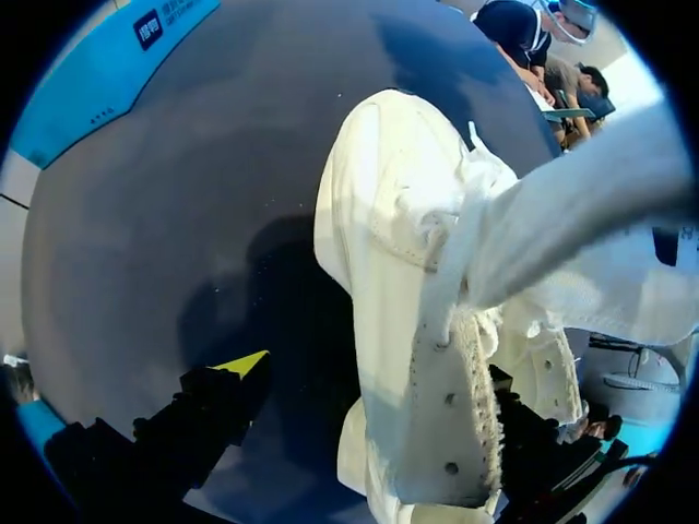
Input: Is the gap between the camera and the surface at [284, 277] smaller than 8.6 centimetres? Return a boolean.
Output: False
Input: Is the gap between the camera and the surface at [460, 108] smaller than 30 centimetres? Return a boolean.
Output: True
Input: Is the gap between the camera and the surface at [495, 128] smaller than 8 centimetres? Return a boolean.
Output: False
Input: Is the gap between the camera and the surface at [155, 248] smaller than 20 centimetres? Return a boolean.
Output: True
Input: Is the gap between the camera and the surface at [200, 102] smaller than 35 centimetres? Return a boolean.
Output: True
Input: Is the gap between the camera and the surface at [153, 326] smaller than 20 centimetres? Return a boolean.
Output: True
